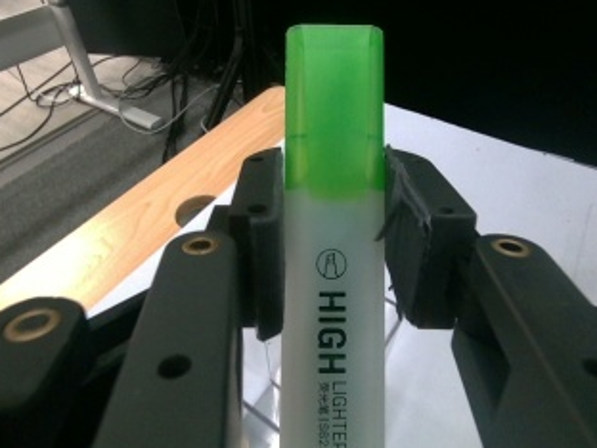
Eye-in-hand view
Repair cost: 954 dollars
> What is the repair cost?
The repair cost is 954 dollars.
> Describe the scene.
A dark gripper holds an upright highlighter with a green cap and a whitish body. Behind it is a white surface beside a light wood edge with a round hole. Cables and a light-coloured metal leg are visible on the floor in the background.
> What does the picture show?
A robotic gripper is holding a green-capped highlighter above a table.
> How far is the spot at pixel x=2, y=148 away from the green highlighter seen at x=333, y=232?
roughly 1795 mm
> What distance is the spot at pixel x=148, y=43 from the camera at?
roughly 1723 mm
> Check whether the distance from the camera to the green highlighter seen at x=333, y=232 exceeds 240 mm.
no
> Give the range difference of the spot at pixel x=2, y=148 relative to the spot at pixel x=544, y=92.
roughly 624 mm
